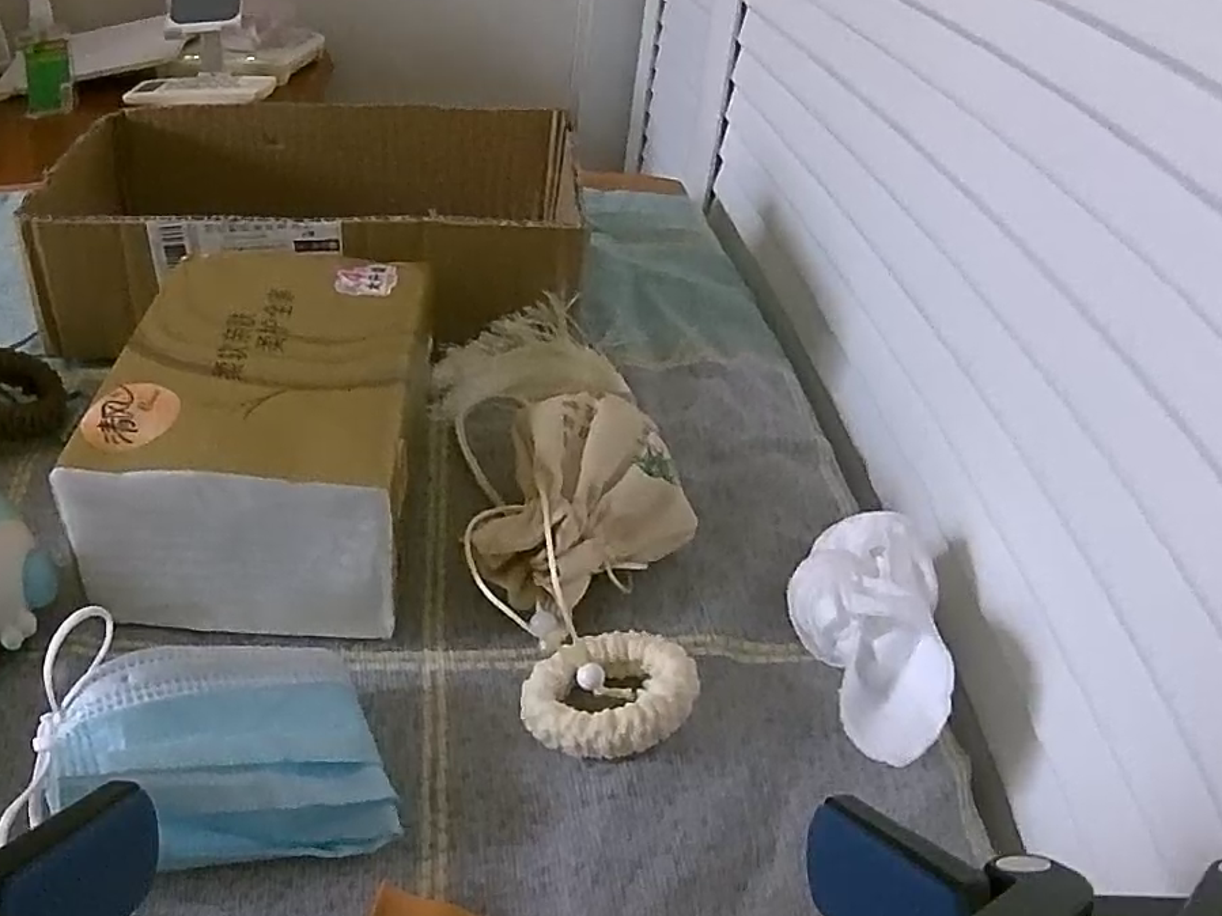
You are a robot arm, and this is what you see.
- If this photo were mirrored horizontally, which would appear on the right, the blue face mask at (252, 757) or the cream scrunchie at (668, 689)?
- the blue face mask
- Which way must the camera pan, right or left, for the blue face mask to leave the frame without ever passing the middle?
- right
